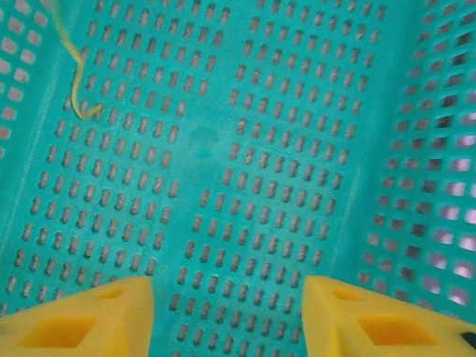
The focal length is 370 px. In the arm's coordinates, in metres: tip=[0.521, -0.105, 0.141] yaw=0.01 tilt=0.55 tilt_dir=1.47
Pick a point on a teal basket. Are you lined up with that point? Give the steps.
Teal basket: pixel (305, 93)
Where the gripper would land: (214, 242)
Error right in the picture ≈ 0.053 m
Error up in the picture ≈ 0.085 m
Picture right, in the arm's axes = (cos(yaw), sin(yaw)) = (cos(0.01), sin(0.01)) = (1.000, 0.010)
Picture up, in the arm's axes = (-sin(yaw), cos(yaw)) = (-0.010, 1.000)
Move = error right × picture right + error up × picture up = 0.053 × (1.000, 0.010) + 0.085 × (-0.010, 1.000) = (0.052, 0.086) m
Target = tip + move = (0.521, -0.105) + (0.052, 0.086) = (0.573, -0.019) m
Distance to move = √(0.052² + 0.086²) = 0.100 m
Lined up (within 0.02 m)? 0.100 ≥ 0.02, so no
